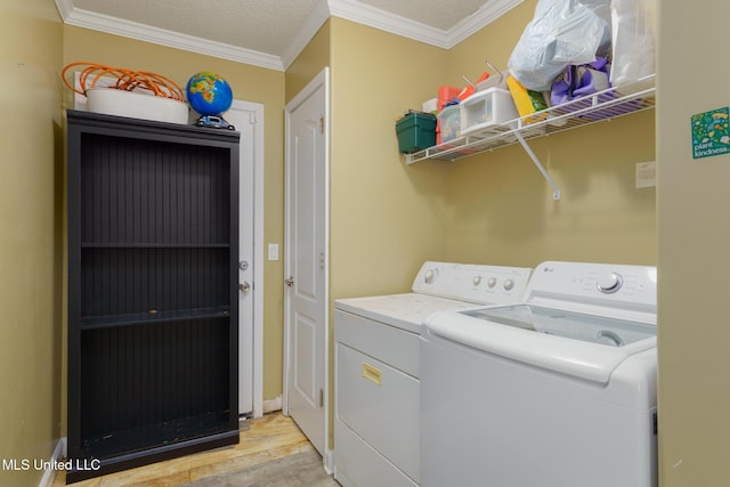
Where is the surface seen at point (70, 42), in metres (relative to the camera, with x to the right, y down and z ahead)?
(-1.69, -1.15, 2.21)

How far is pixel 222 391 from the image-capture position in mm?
2549

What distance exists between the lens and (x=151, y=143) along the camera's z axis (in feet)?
7.66

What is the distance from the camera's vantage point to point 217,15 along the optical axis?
219 cm

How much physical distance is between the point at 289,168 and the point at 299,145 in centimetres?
22

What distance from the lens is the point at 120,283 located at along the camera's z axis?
228 centimetres

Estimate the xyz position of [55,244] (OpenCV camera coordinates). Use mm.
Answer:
(-1643, 6, 2043)

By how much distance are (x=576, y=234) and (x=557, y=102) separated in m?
0.58

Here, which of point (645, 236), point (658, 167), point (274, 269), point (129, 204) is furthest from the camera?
point (274, 269)

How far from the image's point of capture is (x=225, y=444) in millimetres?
2236

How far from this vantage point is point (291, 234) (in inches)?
104

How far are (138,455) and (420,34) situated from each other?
284 centimetres

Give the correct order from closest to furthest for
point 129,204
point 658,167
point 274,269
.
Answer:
point 658,167 → point 129,204 → point 274,269

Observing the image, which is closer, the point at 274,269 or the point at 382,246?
the point at 382,246

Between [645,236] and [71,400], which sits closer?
[645,236]

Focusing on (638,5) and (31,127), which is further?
(31,127)

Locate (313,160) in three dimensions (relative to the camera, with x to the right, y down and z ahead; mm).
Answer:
(-307, -492, 2277)

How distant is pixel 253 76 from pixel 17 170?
1619 mm

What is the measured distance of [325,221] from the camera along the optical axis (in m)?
2.08

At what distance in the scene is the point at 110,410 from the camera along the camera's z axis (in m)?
2.26

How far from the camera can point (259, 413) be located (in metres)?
2.65

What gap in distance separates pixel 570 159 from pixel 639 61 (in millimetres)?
603

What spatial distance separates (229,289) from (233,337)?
283mm
